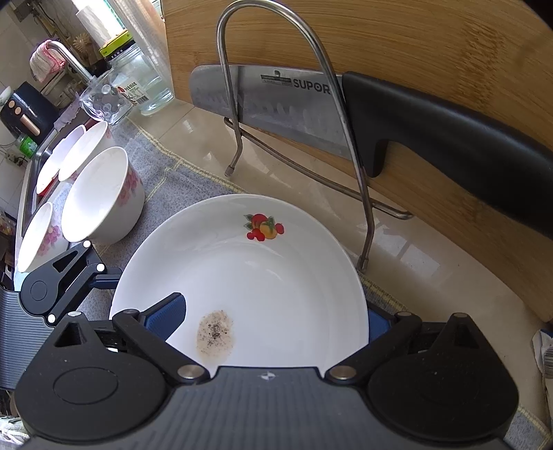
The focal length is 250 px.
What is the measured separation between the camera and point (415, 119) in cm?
7.1

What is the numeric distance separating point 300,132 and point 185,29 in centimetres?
14.9

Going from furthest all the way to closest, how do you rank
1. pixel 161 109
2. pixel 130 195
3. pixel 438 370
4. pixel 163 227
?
pixel 161 109
pixel 130 195
pixel 163 227
pixel 438 370

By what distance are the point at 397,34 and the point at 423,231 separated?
0.430 ft

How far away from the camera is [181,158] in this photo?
26.9 cm

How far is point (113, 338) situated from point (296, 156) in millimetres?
194

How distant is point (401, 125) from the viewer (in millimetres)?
77

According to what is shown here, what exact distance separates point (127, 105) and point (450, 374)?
553 millimetres

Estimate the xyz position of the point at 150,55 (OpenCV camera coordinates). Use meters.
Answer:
(-0.162, -0.249, 0.262)

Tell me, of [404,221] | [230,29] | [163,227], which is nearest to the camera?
[230,29]

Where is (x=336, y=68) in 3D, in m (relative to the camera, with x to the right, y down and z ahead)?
(0.031, -0.076, 0.096)

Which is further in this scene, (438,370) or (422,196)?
(422,196)

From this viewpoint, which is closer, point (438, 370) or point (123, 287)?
point (438, 370)

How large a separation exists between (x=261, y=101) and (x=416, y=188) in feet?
0.326

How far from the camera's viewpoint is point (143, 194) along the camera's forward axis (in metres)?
0.243

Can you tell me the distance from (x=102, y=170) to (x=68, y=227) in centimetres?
7.6

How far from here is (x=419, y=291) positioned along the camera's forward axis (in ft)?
0.468

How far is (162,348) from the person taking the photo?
65 mm

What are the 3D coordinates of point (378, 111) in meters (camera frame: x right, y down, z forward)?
(0.041, -0.047, 0.081)

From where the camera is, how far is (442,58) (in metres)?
0.061

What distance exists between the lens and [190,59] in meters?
0.176

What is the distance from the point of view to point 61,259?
0.548ft

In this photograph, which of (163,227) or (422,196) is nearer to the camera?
(422,196)
